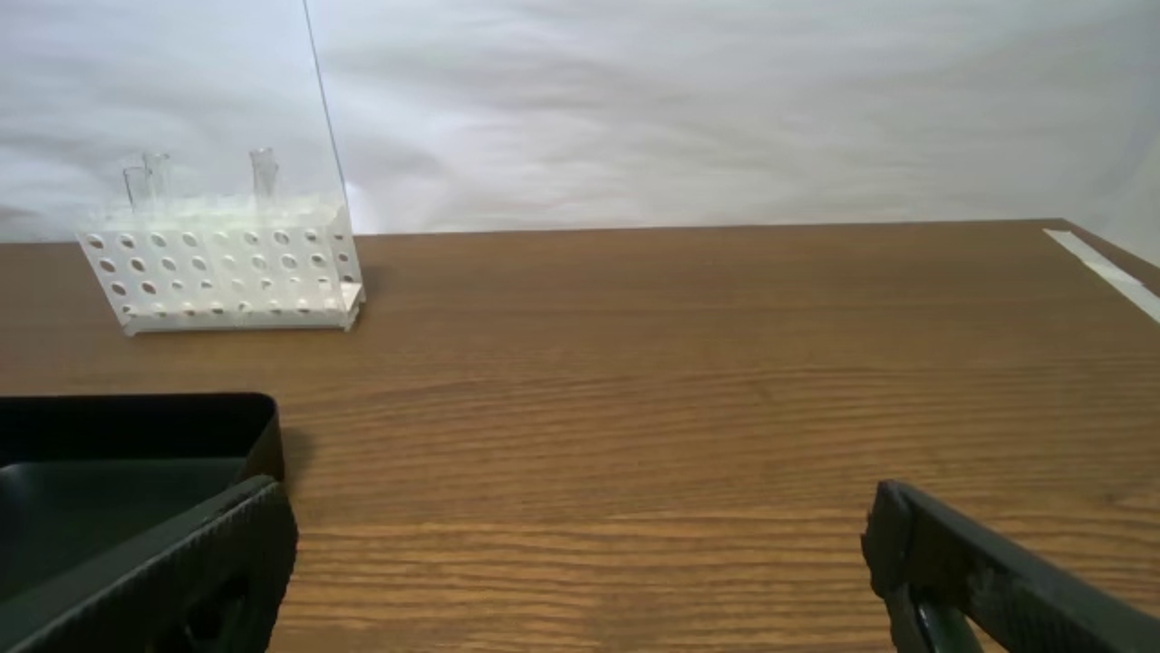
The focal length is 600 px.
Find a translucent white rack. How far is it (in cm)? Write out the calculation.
Position in the image: (207, 262)
Edges: (82, 245), (350, 239)
Span in pixels = √((350 - 82)² + (245 - 239)²) = 268 px
Physical span ≈ 19.0 cm
Depth = focal length · physical span / span in pixels = 600 · 19.0 / 268 = 42.5 cm
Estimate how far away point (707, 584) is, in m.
0.28
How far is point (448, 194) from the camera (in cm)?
61.3
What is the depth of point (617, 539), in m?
0.30
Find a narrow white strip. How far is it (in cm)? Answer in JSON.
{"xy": [1113, 274], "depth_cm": 53.6}
